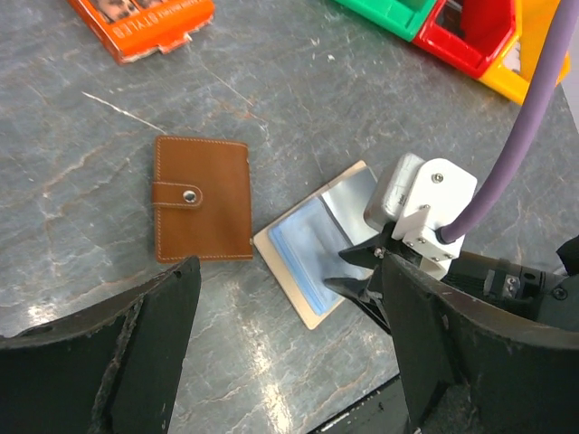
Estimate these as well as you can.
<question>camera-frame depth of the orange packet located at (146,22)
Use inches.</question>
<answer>The orange packet located at (146,22) sits 11.3 inches from the camera.</answer>
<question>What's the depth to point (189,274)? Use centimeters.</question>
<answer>Seen from the camera, point (189,274) lies at a depth of 13.2 centimeters.</answer>
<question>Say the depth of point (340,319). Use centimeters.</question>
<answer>Measured from the camera, point (340,319) is 34.9 centimeters away.</answer>
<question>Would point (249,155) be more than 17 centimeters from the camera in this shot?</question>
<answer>Yep</answer>
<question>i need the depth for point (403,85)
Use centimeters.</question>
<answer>Seen from the camera, point (403,85) lies at a depth of 44.6 centimeters.</answer>
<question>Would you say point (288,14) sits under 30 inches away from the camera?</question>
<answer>Yep</answer>
